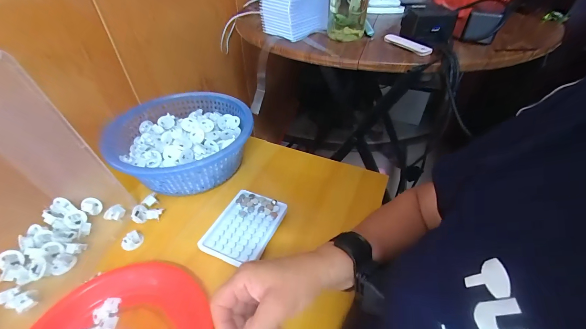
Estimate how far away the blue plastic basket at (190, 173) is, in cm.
54.7
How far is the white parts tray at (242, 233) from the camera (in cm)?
44.6
